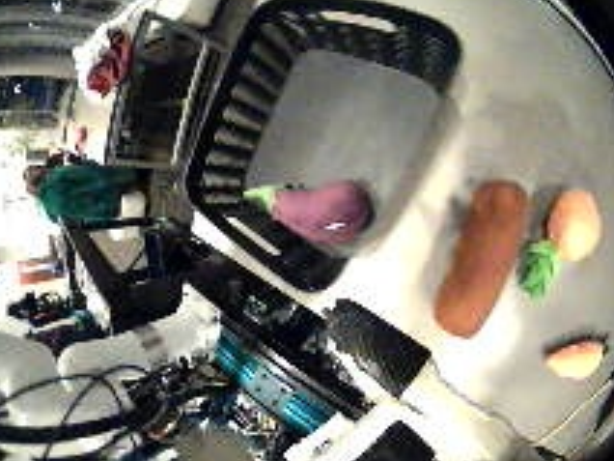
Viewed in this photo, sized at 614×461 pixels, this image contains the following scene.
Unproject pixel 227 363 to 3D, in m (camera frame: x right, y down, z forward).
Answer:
(-0.179, 0.319, 0.436)

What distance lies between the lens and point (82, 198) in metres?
1.12

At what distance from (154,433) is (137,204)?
1949 mm

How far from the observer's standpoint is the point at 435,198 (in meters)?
0.32

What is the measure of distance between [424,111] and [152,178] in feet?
7.21

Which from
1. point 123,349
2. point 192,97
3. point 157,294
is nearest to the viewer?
point 123,349

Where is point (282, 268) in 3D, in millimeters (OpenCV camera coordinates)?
(-32, 50, 288)

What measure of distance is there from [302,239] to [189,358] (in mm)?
412

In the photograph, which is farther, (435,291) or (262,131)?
(262,131)

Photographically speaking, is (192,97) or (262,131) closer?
(262,131)

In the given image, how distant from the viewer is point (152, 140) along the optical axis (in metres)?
1.61

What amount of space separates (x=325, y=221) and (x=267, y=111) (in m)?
0.27

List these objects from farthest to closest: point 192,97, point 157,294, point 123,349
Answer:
point 192,97
point 157,294
point 123,349

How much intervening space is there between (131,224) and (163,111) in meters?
1.15

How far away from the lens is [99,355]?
22.0cm

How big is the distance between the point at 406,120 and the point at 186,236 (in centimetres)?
127.4

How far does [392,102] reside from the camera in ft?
1.05

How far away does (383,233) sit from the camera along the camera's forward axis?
35.0cm

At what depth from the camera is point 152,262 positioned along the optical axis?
1247mm

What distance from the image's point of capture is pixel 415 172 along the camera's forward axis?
1.060 feet

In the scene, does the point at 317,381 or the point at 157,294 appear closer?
the point at 317,381

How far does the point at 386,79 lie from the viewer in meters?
0.32

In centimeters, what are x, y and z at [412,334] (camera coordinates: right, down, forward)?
(18.5, 16.7, 33.3)
